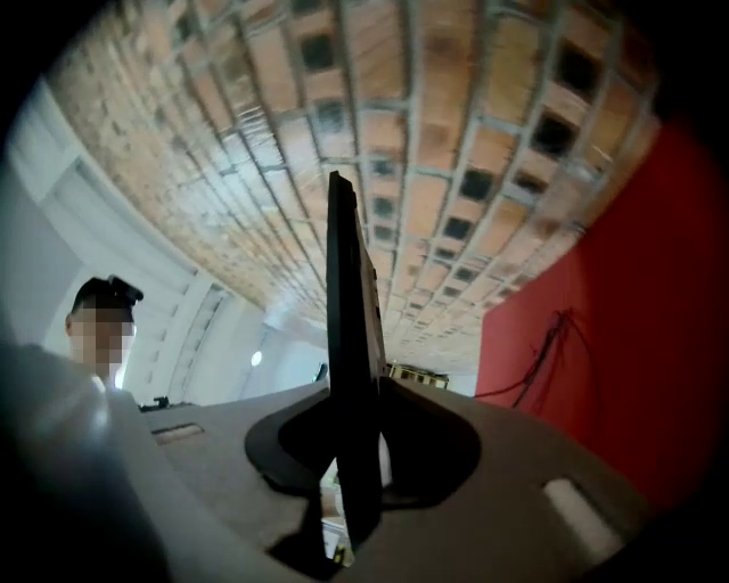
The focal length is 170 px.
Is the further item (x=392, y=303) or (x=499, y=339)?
(x=392, y=303)

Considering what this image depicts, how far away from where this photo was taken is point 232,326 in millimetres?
1583

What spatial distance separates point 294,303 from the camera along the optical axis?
1025 mm

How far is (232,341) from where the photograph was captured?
1593 millimetres

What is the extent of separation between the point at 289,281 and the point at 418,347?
879mm

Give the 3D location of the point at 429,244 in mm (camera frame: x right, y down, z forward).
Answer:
(113, -86, 291)

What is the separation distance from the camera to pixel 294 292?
0.806 meters

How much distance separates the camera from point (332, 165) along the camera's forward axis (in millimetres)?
207

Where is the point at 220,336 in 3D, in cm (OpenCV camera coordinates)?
(-161.0, 48.2, 153.3)

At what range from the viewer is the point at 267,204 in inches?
12.06

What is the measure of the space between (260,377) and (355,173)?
6.905 metres

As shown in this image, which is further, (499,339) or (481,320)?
(481,320)

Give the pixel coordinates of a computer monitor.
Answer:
[347,343]

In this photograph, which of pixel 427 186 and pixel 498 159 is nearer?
pixel 498 159

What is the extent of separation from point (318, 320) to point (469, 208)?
4.030 ft

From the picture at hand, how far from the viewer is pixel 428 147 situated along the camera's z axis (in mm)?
153

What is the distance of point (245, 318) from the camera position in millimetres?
1707

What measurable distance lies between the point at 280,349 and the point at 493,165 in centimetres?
653.4
